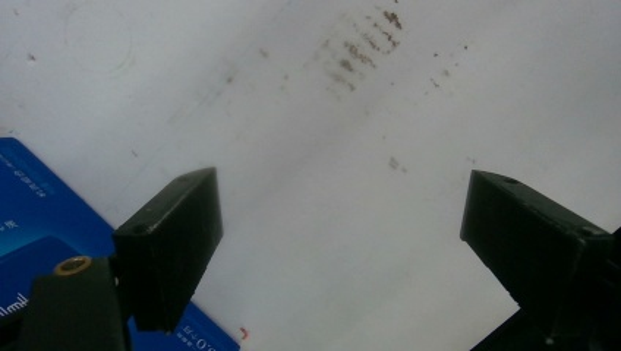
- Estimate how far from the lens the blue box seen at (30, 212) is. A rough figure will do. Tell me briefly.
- About 20 centimetres from the camera.
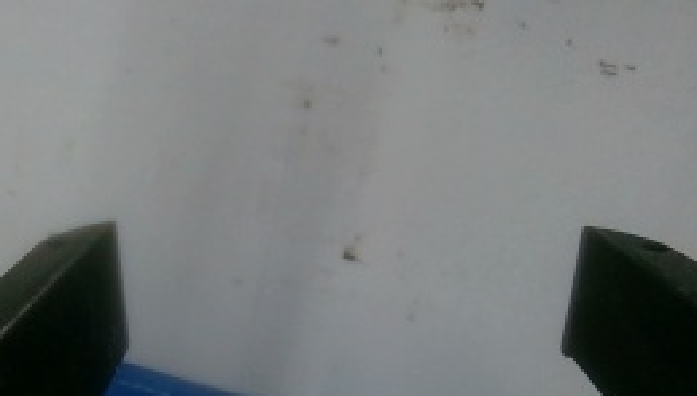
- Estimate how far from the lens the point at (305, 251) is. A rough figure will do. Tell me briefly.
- About 29 centimetres from the camera.
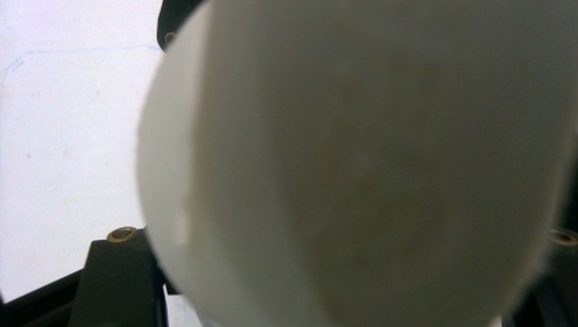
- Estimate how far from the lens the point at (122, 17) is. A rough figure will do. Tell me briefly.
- About 29 centimetres from the camera.
